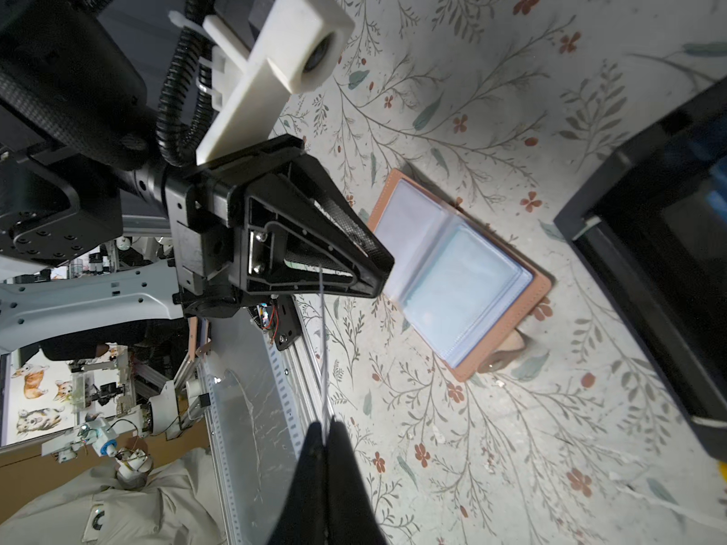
> Quick one: depth of the point at x=35, y=147?
13.4 centimeters
> Quick one: depth of the point at x=650, y=234?
18.5 centimeters
> Quick one: depth of the point at x=271, y=93?
13.3 centimeters
> Quick one: depth of the point at x=643, y=333?
17.0 centimeters
> Quick one: depth of the point at x=54, y=90?
11.3 centimeters
> Quick one: depth of the point at x=468, y=473?
26.9 centimeters
> how far away is the point at x=457, y=494 from the camera in this shot
27.7 centimeters
